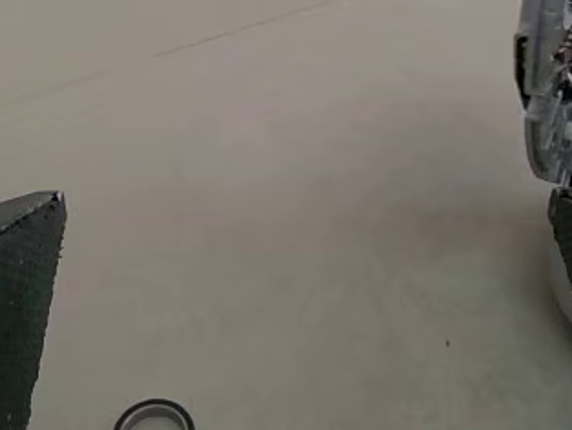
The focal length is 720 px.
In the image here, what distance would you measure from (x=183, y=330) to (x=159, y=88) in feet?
0.417

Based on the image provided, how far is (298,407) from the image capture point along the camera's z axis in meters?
0.186

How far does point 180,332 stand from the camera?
200 mm

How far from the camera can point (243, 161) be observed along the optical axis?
0.844 feet

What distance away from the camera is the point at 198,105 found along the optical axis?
28.5 centimetres

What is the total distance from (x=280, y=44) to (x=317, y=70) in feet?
0.090

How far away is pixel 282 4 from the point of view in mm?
357

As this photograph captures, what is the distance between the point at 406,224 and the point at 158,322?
0.281ft

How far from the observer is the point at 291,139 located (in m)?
0.267

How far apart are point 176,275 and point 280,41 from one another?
0.152 meters

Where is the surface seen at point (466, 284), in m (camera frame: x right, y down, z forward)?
(0.052, 0.020, 0.218)

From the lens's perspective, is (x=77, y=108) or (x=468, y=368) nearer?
(x=468, y=368)

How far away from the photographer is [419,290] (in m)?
0.216

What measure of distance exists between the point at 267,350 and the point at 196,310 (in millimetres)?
24

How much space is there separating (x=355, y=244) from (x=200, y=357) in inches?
2.50

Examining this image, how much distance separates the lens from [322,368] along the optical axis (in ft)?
0.638

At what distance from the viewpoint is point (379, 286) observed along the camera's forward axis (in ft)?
0.711

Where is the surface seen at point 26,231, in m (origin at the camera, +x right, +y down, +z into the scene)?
(-0.032, 0.002, 0.086)

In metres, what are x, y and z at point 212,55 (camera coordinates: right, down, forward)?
(-0.033, -0.071, 0.316)
